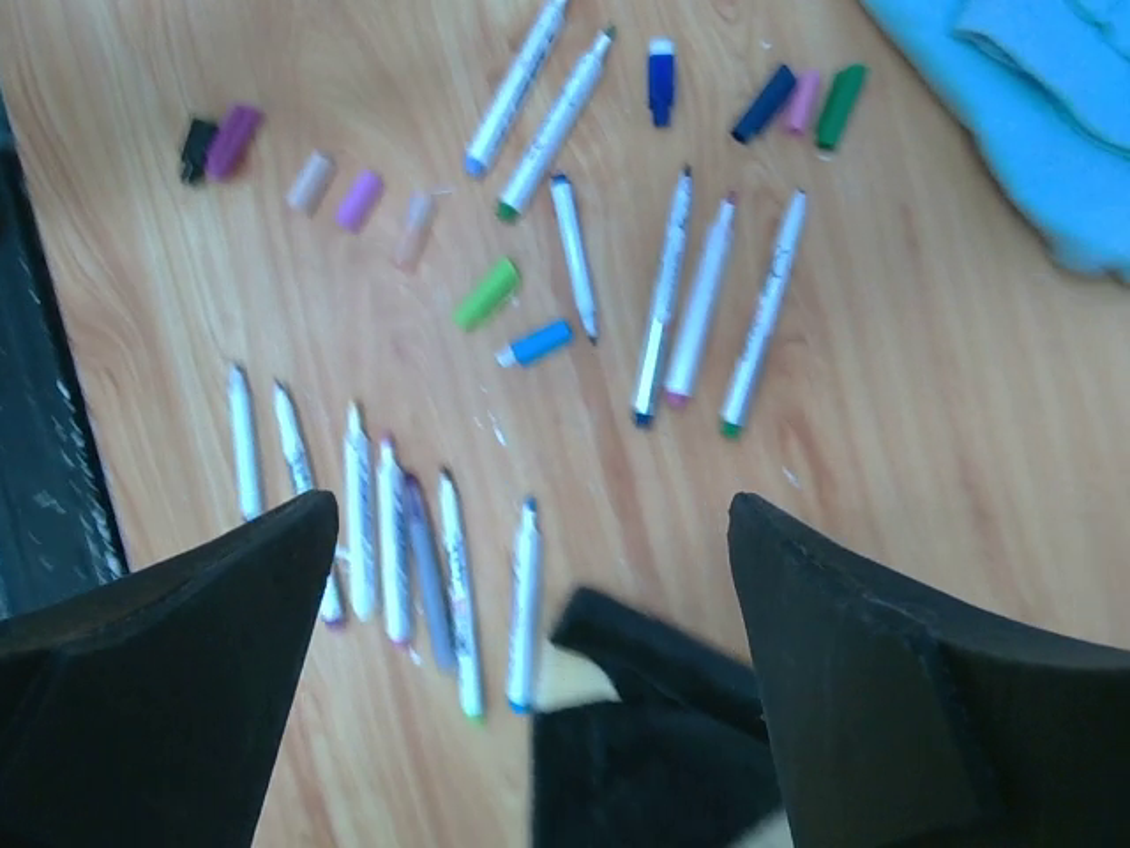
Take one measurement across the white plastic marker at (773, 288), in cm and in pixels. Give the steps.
Physical span ~ 12.9 cm
Opposite edges: (727, 435), (804, 192)
Span in pixels = sqrt((804 - 727)**2 + (435 - 192)**2) = 255 px
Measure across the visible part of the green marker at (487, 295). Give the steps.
Physical span ~ 4.1 cm
Opposite edges: (460, 326), (514, 266)
Span in pixels = sqrt((514 - 460)**2 + (326 - 266)**2) = 81 px
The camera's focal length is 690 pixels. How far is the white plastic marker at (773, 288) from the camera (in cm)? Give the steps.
Depth = focal length * physical span / span in pixels = 690 * 12.9 / 255 = 34.9 cm
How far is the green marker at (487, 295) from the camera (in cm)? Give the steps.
Depth = focal length * physical span / span in pixels = 690 * 4.1 / 81 = 34.9 cm
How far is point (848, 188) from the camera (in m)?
0.35
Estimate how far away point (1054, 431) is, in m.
0.35
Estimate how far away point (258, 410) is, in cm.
36.1
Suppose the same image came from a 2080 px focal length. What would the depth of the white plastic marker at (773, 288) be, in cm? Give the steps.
Depth = focal length * physical span / span in pixels = 2080 * 12.9 / 255 = 105.2 cm
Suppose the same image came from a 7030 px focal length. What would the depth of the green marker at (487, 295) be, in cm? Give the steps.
Depth = focal length * physical span / span in pixels = 7030 * 4.1 / 81 = 355.8 cm
